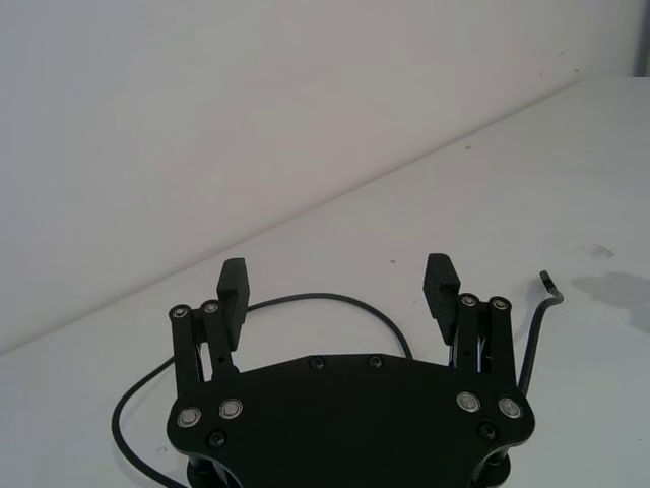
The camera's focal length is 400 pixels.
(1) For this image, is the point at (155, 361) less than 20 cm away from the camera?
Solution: no
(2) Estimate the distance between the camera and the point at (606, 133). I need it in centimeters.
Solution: 59.7 cm
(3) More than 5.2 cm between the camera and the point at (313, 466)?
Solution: yes
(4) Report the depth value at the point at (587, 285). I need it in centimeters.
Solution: 36.2 cm
